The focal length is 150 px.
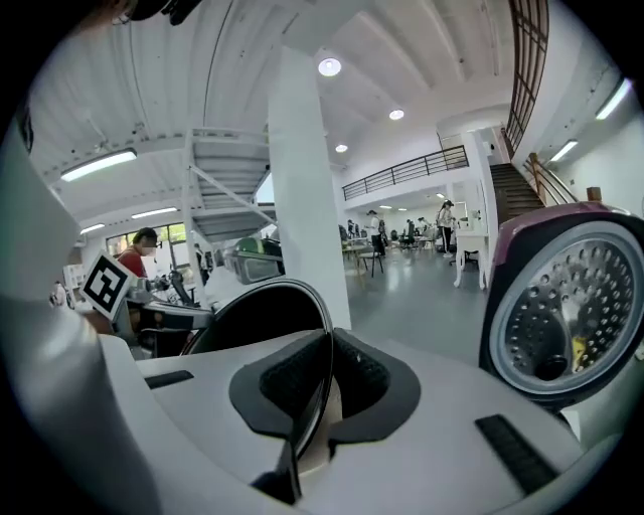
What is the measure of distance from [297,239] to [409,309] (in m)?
1.779

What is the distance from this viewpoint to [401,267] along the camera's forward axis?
3.476 meters

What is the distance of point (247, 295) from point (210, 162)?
118.2 cm

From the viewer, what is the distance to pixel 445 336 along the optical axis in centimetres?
116.2

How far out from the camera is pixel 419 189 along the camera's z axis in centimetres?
486.8

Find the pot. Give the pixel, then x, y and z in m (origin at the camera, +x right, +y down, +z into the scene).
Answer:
(257,315), at (-0.086, 0.070, 0.164)

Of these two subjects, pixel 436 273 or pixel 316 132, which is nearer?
pixel 316 132

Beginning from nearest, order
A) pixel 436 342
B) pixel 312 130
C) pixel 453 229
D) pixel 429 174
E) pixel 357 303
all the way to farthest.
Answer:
pixel 312 130, pixel 436 342, pixel 357 303, pixel 453 229, pixel 429 174

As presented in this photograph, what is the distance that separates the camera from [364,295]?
2.415 m

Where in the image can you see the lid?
[569,312]

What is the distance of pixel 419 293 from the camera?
209.1 cm

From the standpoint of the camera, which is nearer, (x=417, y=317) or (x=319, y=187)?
(x=319, y=187)

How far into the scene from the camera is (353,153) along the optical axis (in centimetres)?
617.5

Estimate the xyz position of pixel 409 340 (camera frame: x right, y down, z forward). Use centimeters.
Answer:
(77.2, 82.0, 126.7)

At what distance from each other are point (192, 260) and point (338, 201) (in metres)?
7.484

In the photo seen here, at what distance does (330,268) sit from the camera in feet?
2.508

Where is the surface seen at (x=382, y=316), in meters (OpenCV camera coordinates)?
(0.663, 0.748, 1.759)

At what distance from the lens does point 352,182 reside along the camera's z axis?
686.8cm

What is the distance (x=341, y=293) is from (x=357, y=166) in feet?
23.499
